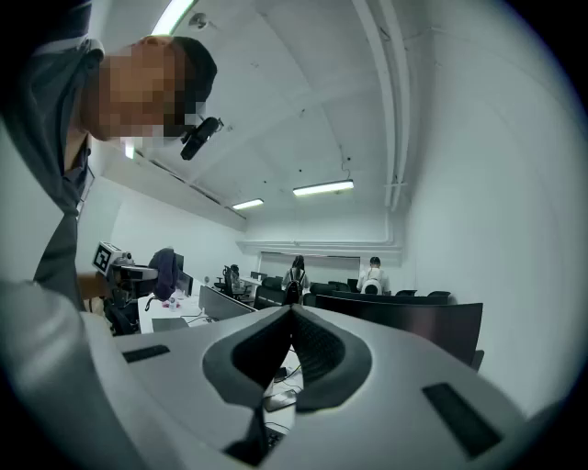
true distance point column 367, row 266 to point column 328, row 232: 1.3 m
sensor-to-point column 328, row 232 distance: 3.4 m
point column 202, row 312 camera distance: 1.0 m
estimated 3D distance, point column 329, row 169 to point column 342, row 111: 1.2 m
viewer distance to point column 342, row 111: 1.5 m
